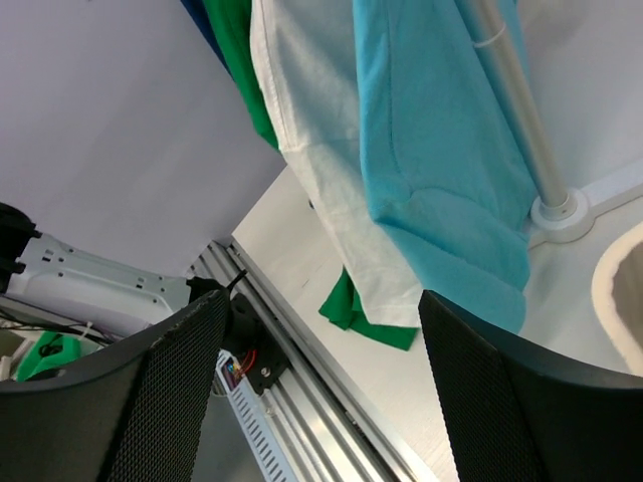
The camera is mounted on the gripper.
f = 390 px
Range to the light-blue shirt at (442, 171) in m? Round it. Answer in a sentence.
The camera sees the light-blue shirt at (442, 171) at a depth of 0.26m.
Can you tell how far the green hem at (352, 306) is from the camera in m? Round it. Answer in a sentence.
The photo places the green hem at (352, 306) at a depth of 0.52m.
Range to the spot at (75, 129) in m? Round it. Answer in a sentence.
In camera coordinates, the spot at (75, 129) has a depth of 0.67m.
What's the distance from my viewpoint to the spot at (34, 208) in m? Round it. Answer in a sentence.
From the viewpoint of this photo, the spot at (34, 208) is 0.69m away.
